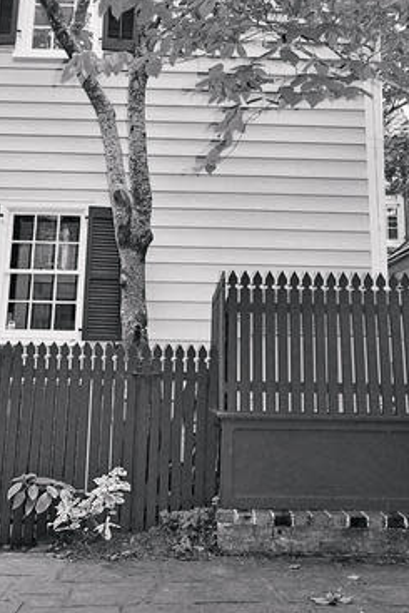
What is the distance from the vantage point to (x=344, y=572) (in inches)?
191

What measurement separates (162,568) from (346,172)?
17.2 ft

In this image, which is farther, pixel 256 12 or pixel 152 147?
pixel 152 147

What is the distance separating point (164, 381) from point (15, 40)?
485 cm

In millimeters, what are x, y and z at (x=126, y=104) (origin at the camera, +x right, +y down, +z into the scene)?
(-930, -2404, 8532)

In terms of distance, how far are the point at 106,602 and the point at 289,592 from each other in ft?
3.39

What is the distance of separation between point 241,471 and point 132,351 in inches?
51.1

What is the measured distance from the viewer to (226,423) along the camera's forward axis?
5471mm

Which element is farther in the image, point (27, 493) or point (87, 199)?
point (87, 199)

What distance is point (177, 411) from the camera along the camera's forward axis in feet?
19.4

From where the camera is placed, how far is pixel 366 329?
18.1 feet

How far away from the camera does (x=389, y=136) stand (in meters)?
13.6

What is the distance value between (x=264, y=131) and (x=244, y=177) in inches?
24.7

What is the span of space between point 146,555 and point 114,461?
82 centimetres

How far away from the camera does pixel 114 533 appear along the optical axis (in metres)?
5.73

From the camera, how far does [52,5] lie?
690 centimetres

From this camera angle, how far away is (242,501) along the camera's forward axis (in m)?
5.39

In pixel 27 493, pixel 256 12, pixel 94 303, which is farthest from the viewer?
pixel 94 303

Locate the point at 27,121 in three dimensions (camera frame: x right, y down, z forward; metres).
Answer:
(-2.05, -2.16, 8.36)

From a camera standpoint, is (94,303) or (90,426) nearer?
(90,426)

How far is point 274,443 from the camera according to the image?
5459 millimetres

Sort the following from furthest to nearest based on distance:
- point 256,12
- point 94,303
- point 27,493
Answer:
point 94,303, point 27,493, point 256,12

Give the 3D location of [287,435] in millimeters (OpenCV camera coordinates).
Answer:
(601, 907, 5458)
